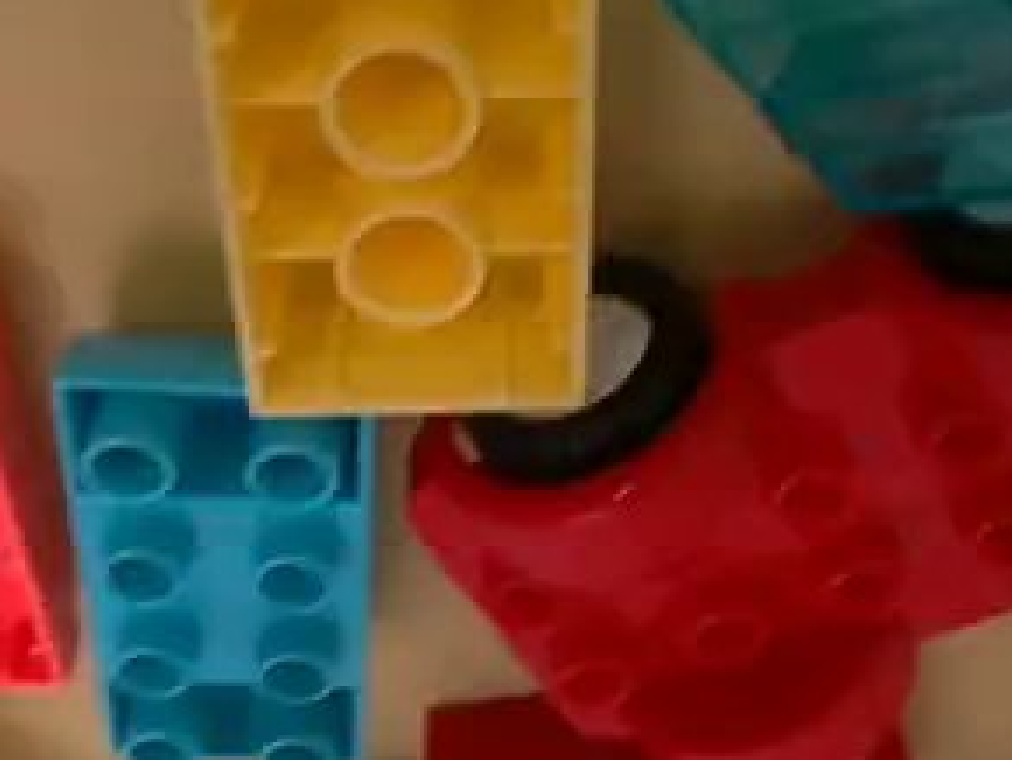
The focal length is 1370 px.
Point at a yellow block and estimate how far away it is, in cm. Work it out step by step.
Location: (541, 176)
Edge pixels: (219, 175), (593, 168)
Size in pixels = √((593 − 219)² + (175 − 168)²) = 374 px
True size ≈ 3.2 cm
Distance = focal length × true size / size in pixels = 1370 × 3.2 / 374 = 11.7 cm
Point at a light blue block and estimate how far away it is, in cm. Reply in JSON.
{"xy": [225, 565], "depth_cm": 15.1}
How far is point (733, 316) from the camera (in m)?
0.137
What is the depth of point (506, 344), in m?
0.130
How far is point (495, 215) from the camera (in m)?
0.124
